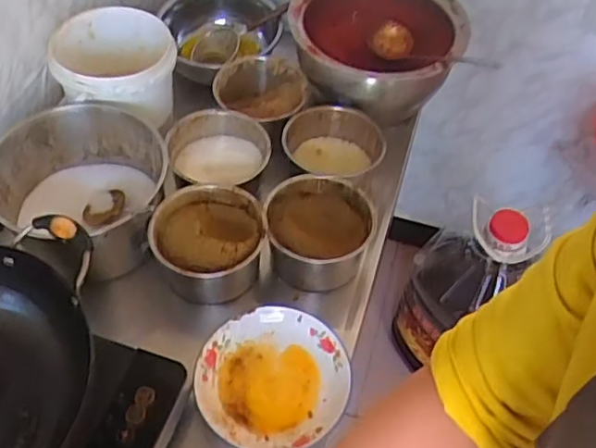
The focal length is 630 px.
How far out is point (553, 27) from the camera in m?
1.020

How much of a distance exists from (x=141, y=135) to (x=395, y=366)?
3.042 feet

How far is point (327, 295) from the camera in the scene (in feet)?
2.809

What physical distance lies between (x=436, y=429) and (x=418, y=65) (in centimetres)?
61.7

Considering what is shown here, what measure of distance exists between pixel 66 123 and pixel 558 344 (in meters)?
0.752

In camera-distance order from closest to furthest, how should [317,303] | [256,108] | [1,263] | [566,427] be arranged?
[566,427] < [1,263] < [317,303] < [256,108]

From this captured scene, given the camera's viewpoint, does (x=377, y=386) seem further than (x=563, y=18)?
Yes

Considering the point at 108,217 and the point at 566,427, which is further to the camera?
the point at 108,217

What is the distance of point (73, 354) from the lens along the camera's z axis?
0.661 metres

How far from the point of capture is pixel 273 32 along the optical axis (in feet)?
3.428

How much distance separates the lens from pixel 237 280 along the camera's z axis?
0.828m

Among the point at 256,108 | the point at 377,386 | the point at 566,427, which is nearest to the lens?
the point at 566,427

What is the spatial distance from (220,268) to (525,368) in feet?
1.603

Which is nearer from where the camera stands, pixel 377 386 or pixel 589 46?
pixel 589 46

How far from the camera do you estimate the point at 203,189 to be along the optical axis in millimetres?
853

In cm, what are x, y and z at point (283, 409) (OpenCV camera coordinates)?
(-1.7, 21.6, 73.8)

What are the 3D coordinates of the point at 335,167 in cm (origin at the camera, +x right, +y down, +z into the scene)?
(5.8, -8.8, 97.5)

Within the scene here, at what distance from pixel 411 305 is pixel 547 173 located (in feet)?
1.232

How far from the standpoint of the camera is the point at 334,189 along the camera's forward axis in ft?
2.860

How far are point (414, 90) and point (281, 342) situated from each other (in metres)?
0.410

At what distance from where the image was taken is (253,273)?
0.822 meters

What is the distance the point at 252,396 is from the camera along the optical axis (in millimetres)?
750

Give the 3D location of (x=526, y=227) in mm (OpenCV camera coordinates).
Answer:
(379, 5, 1051)
